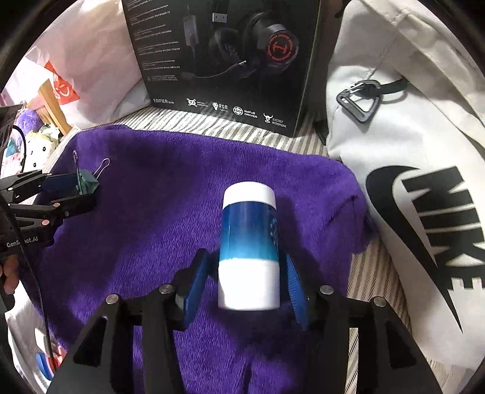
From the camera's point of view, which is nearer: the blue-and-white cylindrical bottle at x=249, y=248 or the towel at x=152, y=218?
That's the blue-and-white cylindrical bottle.
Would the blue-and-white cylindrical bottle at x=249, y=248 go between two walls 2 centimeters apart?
no
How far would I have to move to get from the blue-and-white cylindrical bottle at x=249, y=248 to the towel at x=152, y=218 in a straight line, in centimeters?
The distance is about 9.3 centimeters.
